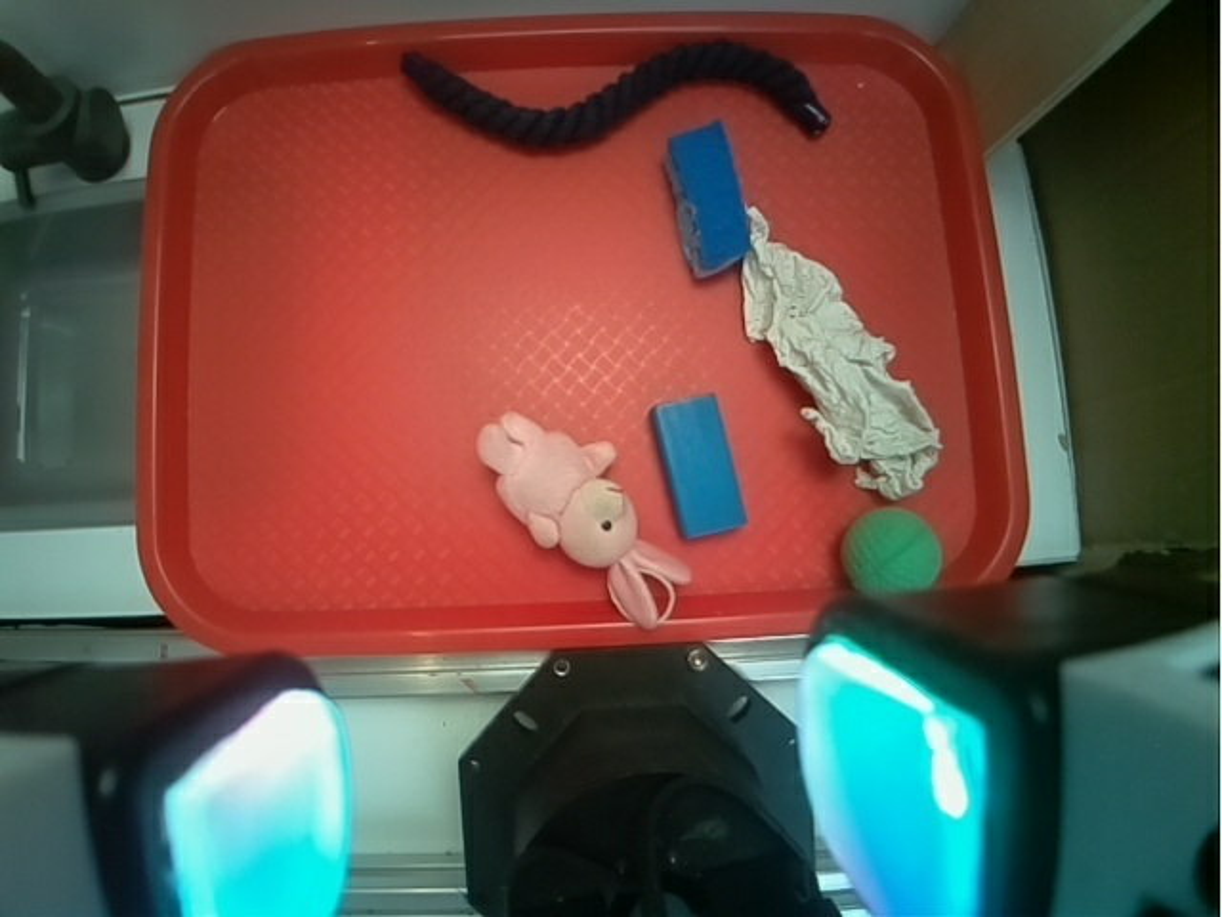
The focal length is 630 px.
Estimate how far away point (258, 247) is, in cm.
28.8
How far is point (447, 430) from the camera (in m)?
0.287
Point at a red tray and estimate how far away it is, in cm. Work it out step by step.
Position in the image: (346, 287)
Opposite edges: (140, 355), (1002, 308)
Span in pixels = √((1002 − 140)² + (355 − 308)²) = 863 px
True span ≈ 40.1 cm
Distance from the camera = focal length × true span / span in pixels = 630 × 40.1 / 863 = 29.3 cm
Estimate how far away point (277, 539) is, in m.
0.280
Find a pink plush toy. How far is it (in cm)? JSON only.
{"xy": [566, 501], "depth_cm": 26.5}
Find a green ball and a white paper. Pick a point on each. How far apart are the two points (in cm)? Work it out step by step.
Green ball: at (890, 551), depth ≈ 26.9 cm
White paper: at (837, 365), depth ≈ 27.6 cm
Difference across the image ≈ 8.4 cm
Depth difference = 27.6 − 26.9 = 0.7 cm
Distance = √(difference across the image² + depth difference²) = √(8.4² + 0.7²) = 8.4 cm
